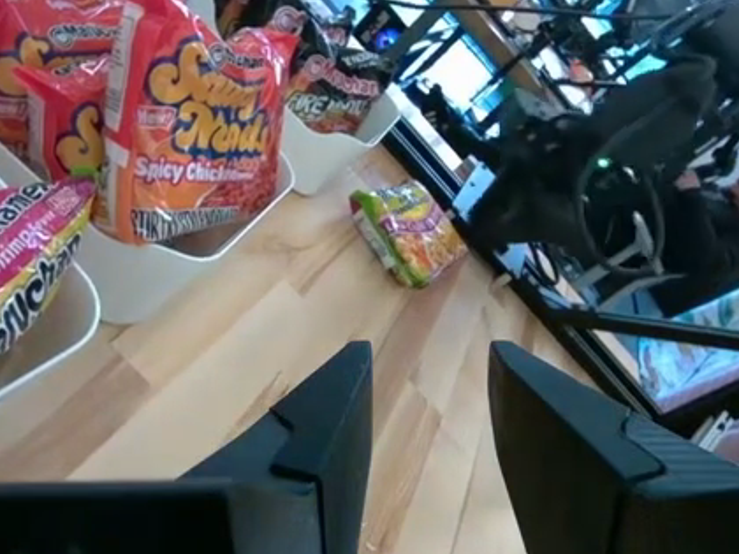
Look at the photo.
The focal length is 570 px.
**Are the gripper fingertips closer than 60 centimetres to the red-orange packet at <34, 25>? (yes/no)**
yes

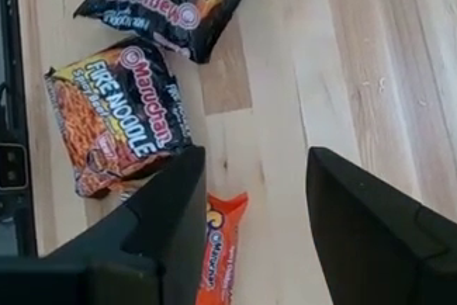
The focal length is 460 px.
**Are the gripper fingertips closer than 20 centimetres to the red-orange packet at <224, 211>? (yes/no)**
no

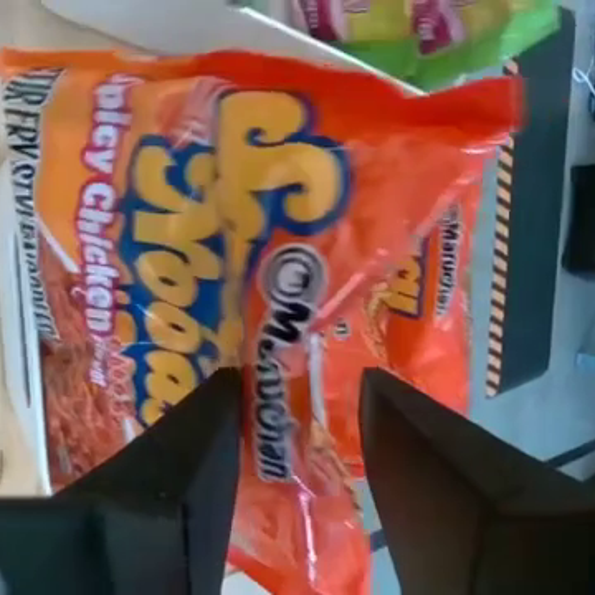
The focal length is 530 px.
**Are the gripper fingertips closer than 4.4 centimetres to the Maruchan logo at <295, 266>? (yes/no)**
yes

